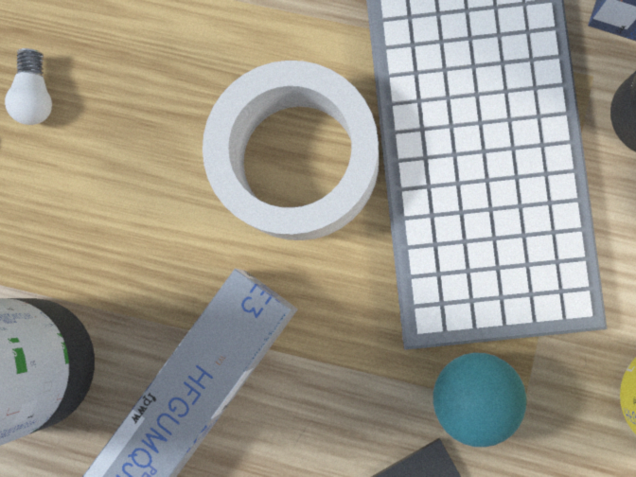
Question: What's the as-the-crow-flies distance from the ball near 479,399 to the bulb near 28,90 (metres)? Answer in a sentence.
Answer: As the crow flies, the ball near 479,399 to the bulb near 28,90 is 0.349 metres.

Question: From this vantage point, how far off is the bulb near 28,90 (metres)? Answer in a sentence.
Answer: Relative to the camera, the bulb near 28,90 sits at a depth of 0.482 metres.

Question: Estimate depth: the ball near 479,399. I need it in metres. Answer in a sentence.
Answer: From the lens, the ball near 479,399 is about 0.409 metres away.

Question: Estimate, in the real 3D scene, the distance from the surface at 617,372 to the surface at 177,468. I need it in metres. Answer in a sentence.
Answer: Between the surface at 617,372 and the surface at 177,468, the distance is 0.287 metres.

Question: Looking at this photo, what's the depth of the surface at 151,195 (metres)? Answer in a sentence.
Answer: Measured from the camera, the surface at 151,195 is 0.496 metres away.

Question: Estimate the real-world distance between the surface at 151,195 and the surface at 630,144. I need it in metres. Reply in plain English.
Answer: Straight-line distance, the surface at 151,195 to the surface at 630,144: 0.322 metres.

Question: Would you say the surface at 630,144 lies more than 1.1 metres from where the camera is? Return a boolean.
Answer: False

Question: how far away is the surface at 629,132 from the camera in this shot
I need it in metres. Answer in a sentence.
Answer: Along the camera's viewing axis, the surface at 629,132 is 0.449 metres out.

